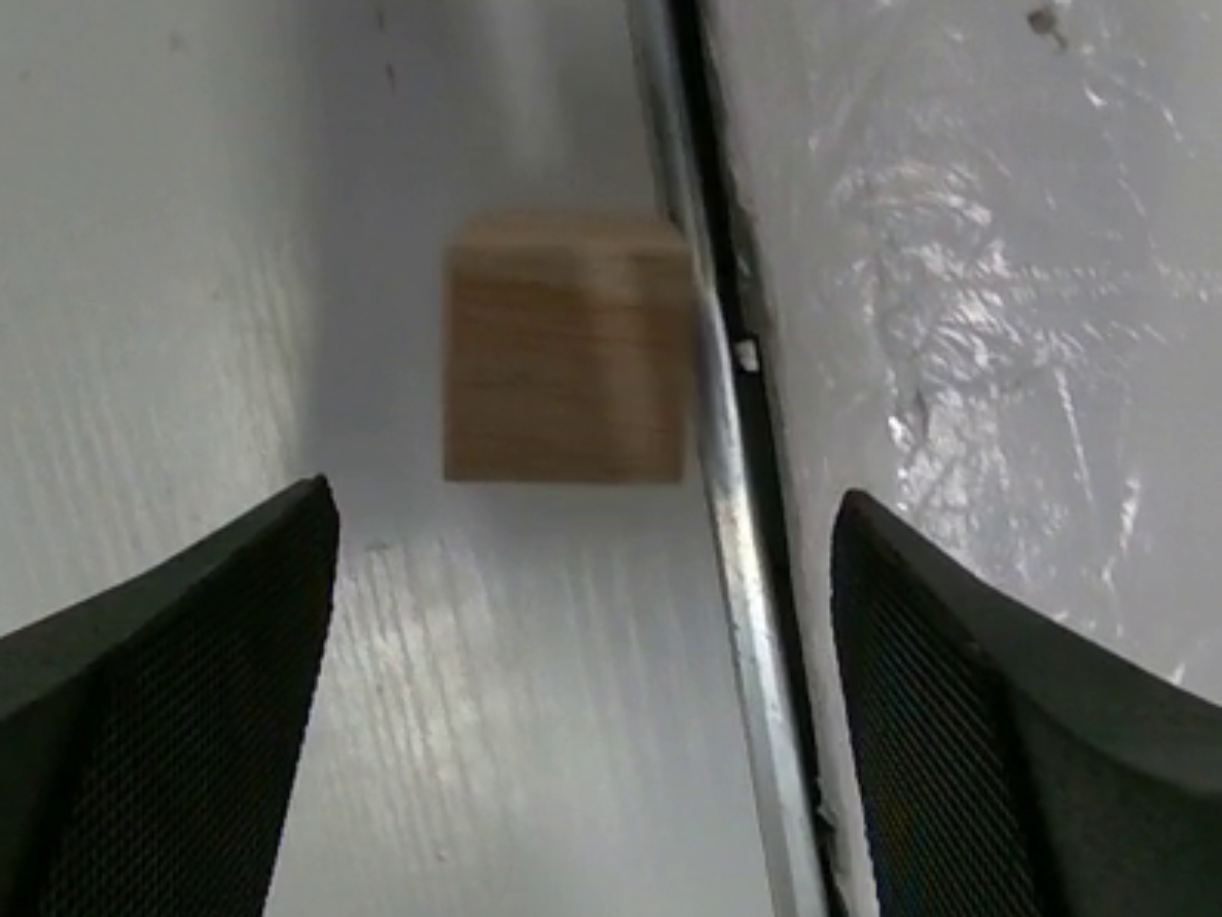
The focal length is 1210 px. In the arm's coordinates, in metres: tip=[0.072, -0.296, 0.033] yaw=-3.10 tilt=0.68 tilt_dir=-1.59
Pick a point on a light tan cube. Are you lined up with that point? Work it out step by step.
Light tan cube: at (572, 384)
Spot straight below the gripper: (577, 505)
Error right in the picture ≈ 0.000 m
Error up in the picture ≈ 0.016 m
Picture right, in the arm's axes = (cos(yaw), sin(yaw)) = (cos(-3.10), sin(-3.10)) = (-0.999, -0.042)
Picture up, in the arm's axes = (-sin(yaw), cos(yaw)) = (0.042, -0.999)
Move = error right × picture right + error up × picture up = 0.000 × (-0.999, -0.042) + 0.016 × (0.042, -0.999) = (0.001, -0.016) m
Goal = tip + move = (0.072, -0.296) + (0.001, -0.016) = (0.073, -0.312) m
Length of the move = √(0.001² + (-0.016)²) = 0.016 m
Lined up (within 0.02 m)? 0.016 < 0.02, so yes
